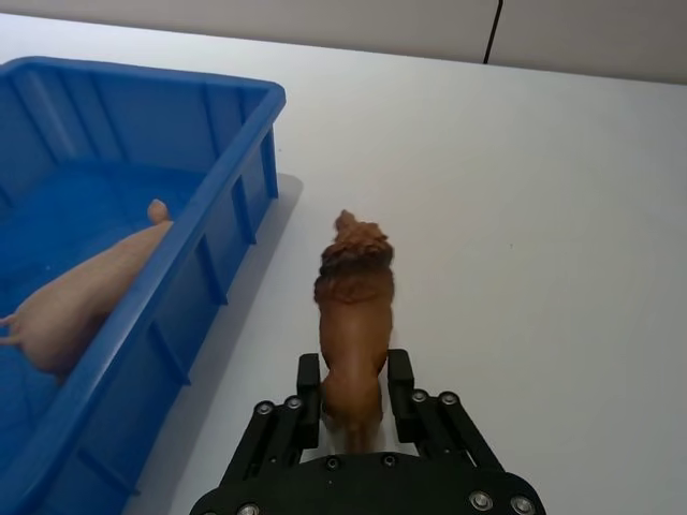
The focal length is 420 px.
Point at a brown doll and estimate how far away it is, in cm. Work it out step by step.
Position in the image: (354, 306)
Edge pixels: (319, 329), (390, 334)
Apparent span = √((390 - 319)² + (334 - 329)²) = 71 px
Real span ≈ 3.0 cm
Distance from the camera = focal length · real span / apparent span = 420 · 3.0 / 71 = 17.7 cm
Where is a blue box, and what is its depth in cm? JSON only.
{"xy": [220, 230], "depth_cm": 20.9}
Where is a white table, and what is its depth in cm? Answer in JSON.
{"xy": [558, 193], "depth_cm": 30.9}
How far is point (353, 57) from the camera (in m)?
0.459
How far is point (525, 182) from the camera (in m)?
0.316
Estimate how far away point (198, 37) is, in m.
0.490
